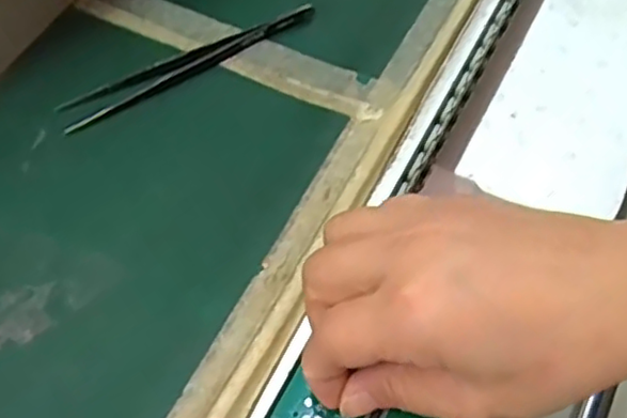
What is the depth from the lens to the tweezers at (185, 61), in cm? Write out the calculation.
Opposite edges: (61, 112), (311, 6)
Real size parallel to the image plane ≈ 13.5 cm
Apparent size = sqrt((311 - 61)^2 + (112 - 6)^2) = 272 px
Focal length ≈ 700 px
Distance from the camera = focal length * real size / apparent size = 700 * 13.5 / 272 = 34.7 cm
